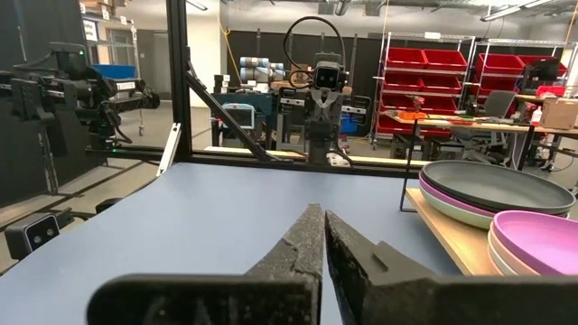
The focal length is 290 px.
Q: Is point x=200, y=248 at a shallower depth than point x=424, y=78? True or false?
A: true
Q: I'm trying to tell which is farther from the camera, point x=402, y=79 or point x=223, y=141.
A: point x=402, y=79
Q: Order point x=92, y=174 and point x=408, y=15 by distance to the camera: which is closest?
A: point x=92, y=174
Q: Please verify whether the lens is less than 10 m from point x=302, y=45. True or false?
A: true
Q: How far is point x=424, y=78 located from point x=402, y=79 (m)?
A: roughly 0.29 m
